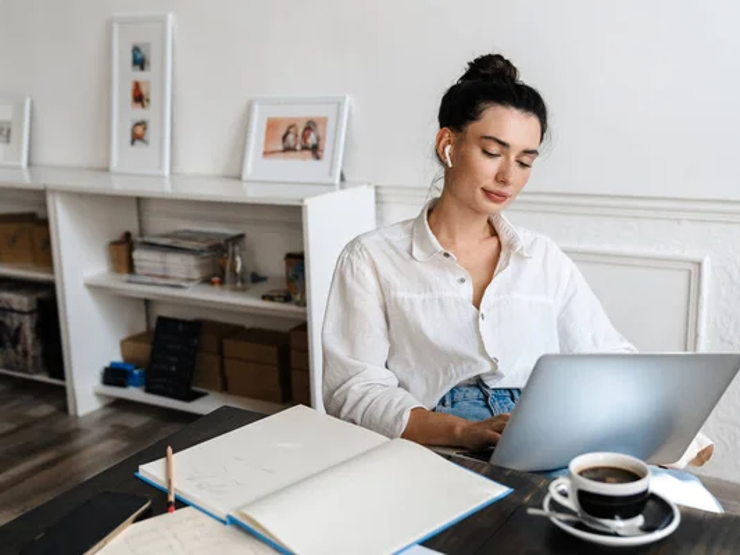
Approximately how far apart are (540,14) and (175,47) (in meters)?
1.54

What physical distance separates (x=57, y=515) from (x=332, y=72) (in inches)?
89.3

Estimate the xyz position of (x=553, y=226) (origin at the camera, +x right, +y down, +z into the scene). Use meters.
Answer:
(0.60, -0.17, 2.86)

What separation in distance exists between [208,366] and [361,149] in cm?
112

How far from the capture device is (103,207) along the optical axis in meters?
3.67

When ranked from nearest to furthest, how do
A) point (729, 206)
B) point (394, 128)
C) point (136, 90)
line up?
point (729, 206) < point (394, 128) < point (136, 90)

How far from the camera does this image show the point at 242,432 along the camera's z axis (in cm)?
141

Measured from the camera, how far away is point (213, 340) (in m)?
3.53

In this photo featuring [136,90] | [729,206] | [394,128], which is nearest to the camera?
[729,206]

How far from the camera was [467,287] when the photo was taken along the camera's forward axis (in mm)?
1811

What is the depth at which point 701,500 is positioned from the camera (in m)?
1.52

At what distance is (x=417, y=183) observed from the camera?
305 centimetres

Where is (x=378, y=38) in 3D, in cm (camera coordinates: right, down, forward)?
(3, -84, 303)

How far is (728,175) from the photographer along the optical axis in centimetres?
255

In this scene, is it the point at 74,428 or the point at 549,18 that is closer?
the point at 549,18

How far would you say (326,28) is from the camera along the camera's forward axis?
3133 millimetres

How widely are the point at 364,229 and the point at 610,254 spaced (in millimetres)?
868

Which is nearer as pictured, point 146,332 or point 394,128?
point 394,128

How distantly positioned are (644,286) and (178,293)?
1.71 m

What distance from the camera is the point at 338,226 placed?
2993mm

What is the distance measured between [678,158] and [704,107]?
0.16m

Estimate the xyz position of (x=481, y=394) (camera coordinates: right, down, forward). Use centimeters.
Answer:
(23, 24, 180)
